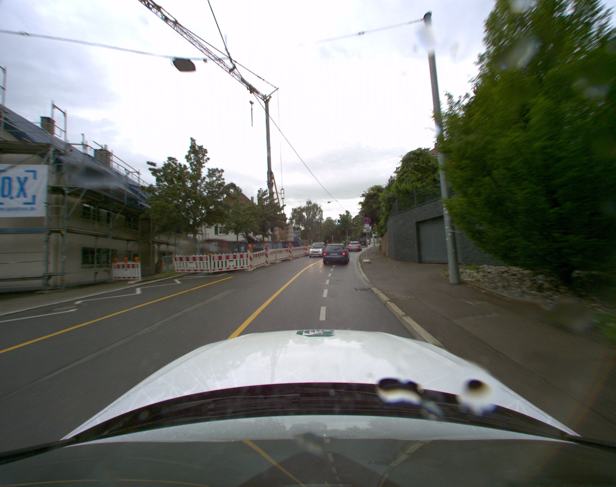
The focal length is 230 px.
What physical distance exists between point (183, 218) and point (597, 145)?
632 inches

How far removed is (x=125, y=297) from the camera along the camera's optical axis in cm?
722

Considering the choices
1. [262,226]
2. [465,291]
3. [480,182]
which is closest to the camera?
[480,182]

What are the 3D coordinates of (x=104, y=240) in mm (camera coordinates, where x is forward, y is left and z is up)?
(15497, 13975, 84)

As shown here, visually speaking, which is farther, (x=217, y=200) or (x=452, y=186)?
(x=217, y=200)

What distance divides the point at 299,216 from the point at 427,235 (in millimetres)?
44723

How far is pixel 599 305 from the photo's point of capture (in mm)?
3806

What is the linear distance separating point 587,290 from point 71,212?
58.6 feet

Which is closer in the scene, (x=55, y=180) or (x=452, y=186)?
(x=452, y=186)

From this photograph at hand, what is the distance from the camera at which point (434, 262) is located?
39.1 ft

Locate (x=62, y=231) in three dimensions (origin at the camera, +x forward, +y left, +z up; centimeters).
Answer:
(1054, 1144, 47)

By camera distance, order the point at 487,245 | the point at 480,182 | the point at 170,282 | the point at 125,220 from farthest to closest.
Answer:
the point at 125,220, the point at 170,282, the point at 487,245, the point at 480,182

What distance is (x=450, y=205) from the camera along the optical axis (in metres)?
6.00

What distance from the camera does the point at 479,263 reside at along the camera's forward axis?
30.1ft

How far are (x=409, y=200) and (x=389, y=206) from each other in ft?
5.00

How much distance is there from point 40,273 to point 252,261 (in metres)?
10.3

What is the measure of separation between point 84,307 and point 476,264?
1315 cm

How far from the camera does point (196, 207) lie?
13.8 m

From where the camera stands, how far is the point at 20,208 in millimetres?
10469

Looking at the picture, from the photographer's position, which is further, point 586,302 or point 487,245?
point 487,245

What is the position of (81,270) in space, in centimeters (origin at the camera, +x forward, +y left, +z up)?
(1352, 1352, -161)

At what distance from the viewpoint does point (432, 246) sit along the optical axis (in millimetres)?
12037

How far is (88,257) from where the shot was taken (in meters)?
15.1
